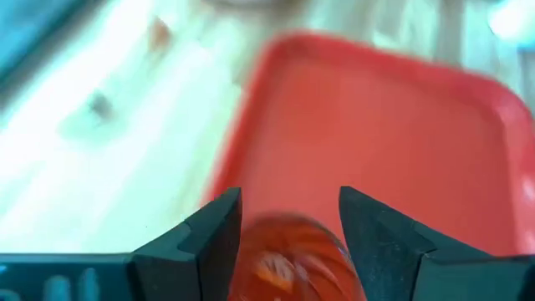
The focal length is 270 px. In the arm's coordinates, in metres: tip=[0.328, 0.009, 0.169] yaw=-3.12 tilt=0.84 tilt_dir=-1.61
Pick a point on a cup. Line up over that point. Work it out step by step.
Cup: at (292, 261)
Spot straight below the gripper: (268, 256)
Error right in the picture ≈ 0.025 m
Error up in the picture ≈ -0.005 m
Picture right, in the arm's axes = (cos(yaw), sin(yaw)) = (cos(-3.12), sin(-3.12)) = (-1.000, -0.022)
Picture up, in the arm's axes = (-sin(yaw), cos(yaw)) = (0.022, -1.000)
Move = error right × picture right + error up × picture up = 0.025 × (-1.000, -0.022) + (-0.005) × (0.022, -1.000) = (-0.025, 0.004) m
New position = tip + move = (0.328, 0.009) + (-0.025, 0.004) = (0.303, 0.013) m
Length of the move = √((-0.025)² + 0.004²) = 0.025 m
Lined up before moving (within 0.02 m)? 0.025 ≥ 0.02, so no
